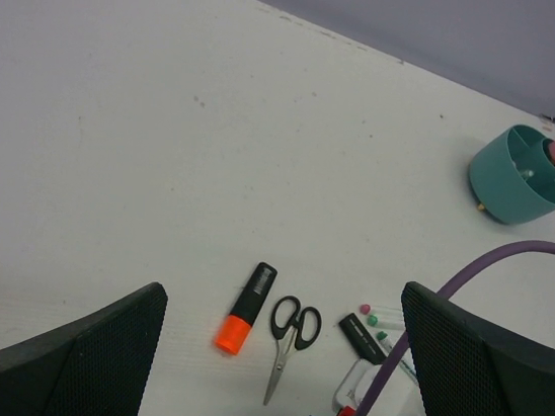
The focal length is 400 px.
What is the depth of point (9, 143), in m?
0.38
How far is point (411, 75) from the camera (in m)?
0.72
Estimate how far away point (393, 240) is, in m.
0.55
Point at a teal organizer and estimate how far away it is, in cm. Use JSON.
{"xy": [519, 186], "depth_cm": 58.3}
